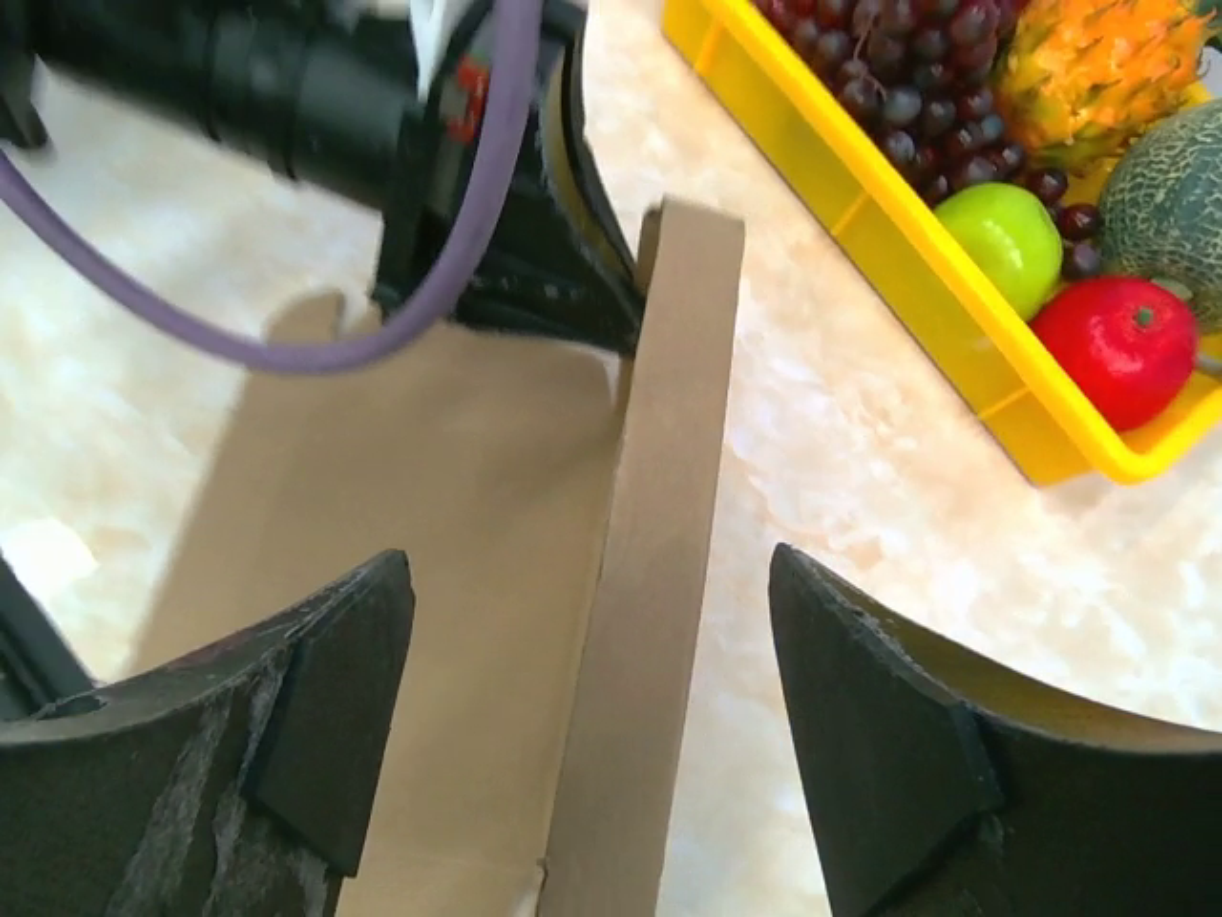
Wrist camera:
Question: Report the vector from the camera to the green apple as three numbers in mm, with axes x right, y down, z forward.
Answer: [187, -113, 353]

